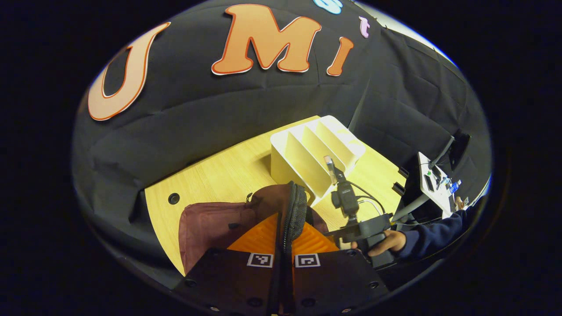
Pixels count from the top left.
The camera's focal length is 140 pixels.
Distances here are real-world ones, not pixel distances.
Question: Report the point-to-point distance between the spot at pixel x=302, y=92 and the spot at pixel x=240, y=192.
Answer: Approx. 0.553 meters

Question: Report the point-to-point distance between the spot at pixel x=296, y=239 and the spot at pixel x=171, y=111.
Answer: Approx. 0.417 meters

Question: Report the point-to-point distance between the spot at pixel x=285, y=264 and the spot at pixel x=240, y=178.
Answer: Approx. 0.466 meters

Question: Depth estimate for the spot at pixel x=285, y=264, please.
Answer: Approx. 0.063 meters

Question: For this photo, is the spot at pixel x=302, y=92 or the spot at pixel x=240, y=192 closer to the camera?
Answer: The spot at pixel x=240, y=192

